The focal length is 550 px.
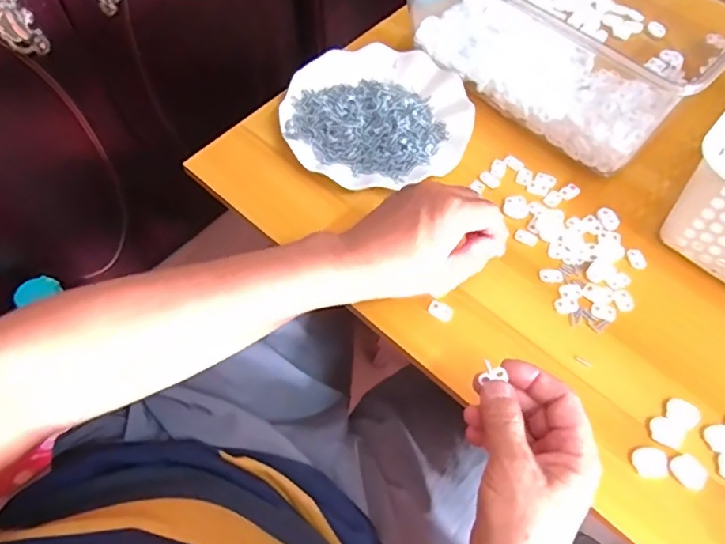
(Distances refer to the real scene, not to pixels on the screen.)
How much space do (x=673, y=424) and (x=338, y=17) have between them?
79.5 cm

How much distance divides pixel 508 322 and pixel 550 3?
40.9cm

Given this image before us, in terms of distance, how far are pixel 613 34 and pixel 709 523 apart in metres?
0.509

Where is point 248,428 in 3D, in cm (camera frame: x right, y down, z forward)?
(-9.0, 12.4, 43.8)

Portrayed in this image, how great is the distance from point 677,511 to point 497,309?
189mm

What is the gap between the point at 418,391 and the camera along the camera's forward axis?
53.1 cm

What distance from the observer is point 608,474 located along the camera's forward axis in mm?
405

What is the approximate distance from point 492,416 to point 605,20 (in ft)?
1.688

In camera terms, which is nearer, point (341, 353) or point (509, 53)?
point (509, 53)

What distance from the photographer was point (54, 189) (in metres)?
0.782

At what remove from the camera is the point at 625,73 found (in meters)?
0.597

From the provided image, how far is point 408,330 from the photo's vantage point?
1.457 ft

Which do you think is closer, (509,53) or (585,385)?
(585,385)

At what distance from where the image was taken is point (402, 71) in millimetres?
586

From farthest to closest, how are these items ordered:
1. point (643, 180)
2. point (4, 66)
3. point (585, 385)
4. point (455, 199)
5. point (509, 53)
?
point (4, 66) → point (509, 53) → point (643, 180) → point (585, 385) → point (455, 199)

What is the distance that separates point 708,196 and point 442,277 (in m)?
0.211

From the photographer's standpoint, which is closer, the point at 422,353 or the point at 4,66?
the point at 422,353

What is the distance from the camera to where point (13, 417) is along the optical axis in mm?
296

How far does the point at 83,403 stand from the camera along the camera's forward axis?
330mm

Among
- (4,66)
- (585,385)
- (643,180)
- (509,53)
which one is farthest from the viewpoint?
(4,66)

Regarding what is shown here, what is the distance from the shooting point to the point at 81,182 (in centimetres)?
80.4

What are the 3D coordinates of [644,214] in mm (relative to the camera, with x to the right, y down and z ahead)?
(260, -53, 510)

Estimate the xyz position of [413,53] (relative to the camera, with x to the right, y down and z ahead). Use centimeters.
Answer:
(5.4, -23.0, 58.3)
